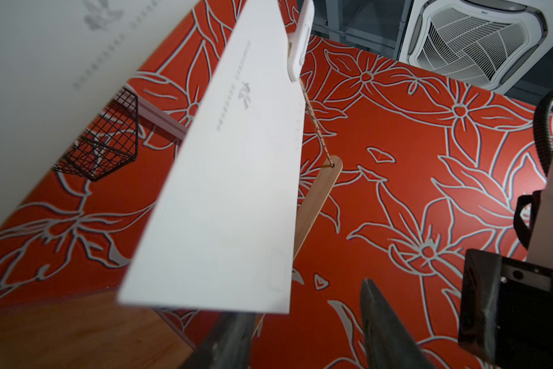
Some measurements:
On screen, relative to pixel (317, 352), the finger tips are higher.
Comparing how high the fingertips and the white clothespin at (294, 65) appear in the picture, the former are lower.
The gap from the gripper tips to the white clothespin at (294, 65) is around 12.3 centimetres.
